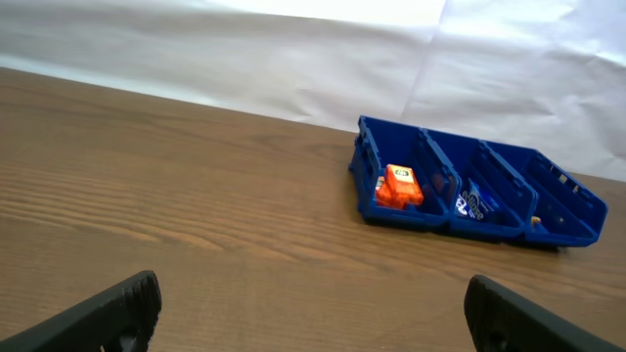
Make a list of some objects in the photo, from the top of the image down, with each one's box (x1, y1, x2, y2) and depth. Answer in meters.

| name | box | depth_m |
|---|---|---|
| blue plastic bin | [350, 116, 459, 229] | 0.505 |
| blue plastic bin | [427, 130, 537, 241] | 0.512 |
| blue plastic bin | [488, 142, 607, 246] | 0.418 |
| orange box | [384, 164, 424, 205] | 0.403 |
| orange box | [376, 176, 405, 209] | 0.399 |
| dark blue snack package | [455, 179, 504, 224] | 0.443 |

